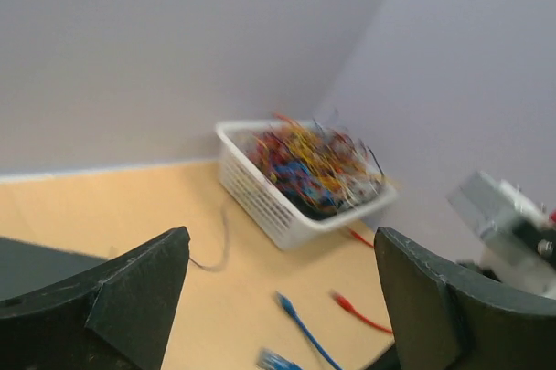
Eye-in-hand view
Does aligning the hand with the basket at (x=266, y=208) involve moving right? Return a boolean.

False

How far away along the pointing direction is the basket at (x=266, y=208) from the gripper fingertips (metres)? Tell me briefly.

Around 0.269 metres forward.

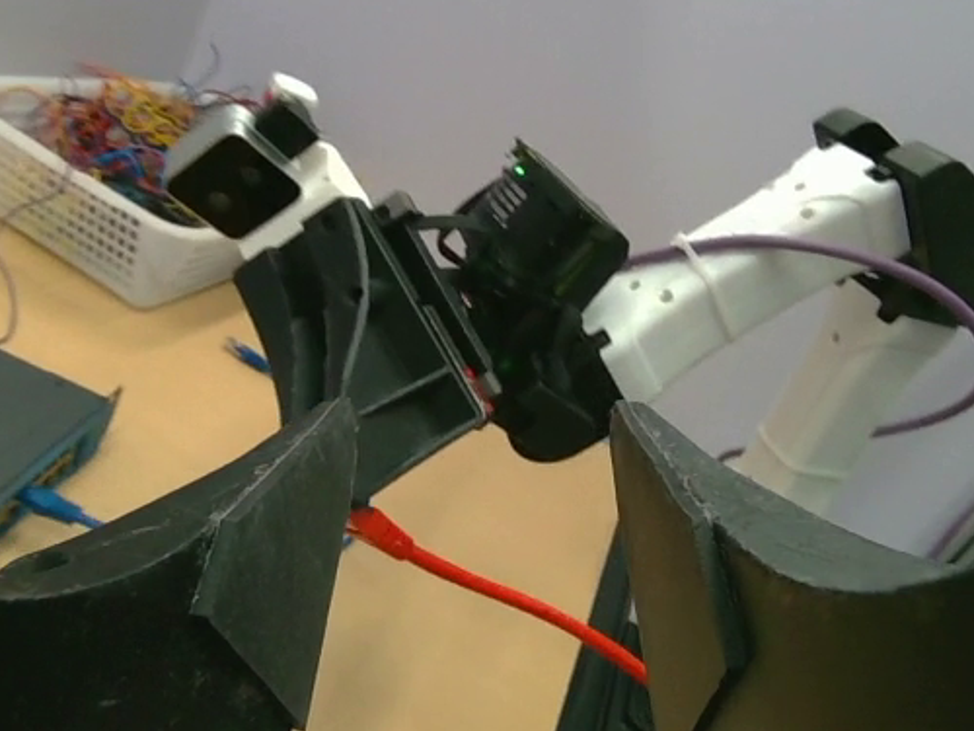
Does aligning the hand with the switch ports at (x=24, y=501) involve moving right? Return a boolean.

False

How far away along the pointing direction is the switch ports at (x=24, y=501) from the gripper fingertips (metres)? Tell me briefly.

Around 0.107 metres forward.

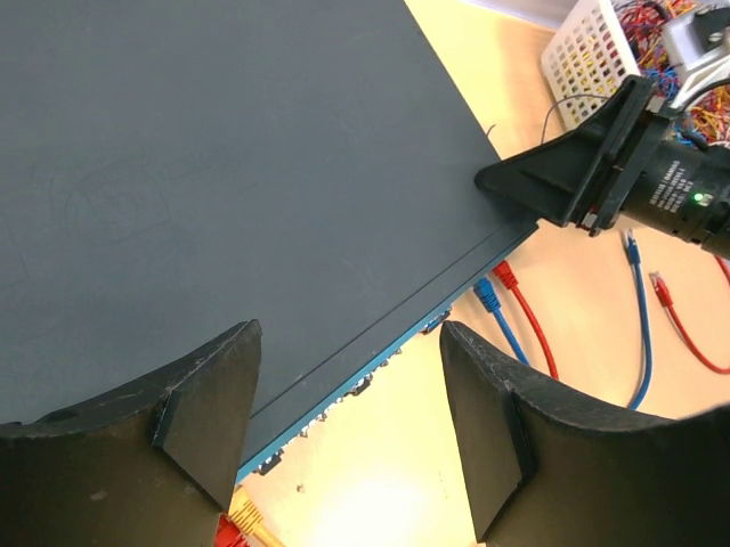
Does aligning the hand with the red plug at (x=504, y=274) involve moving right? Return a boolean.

True

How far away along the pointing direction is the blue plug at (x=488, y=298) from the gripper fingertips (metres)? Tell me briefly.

Around 0.121 metres forward.

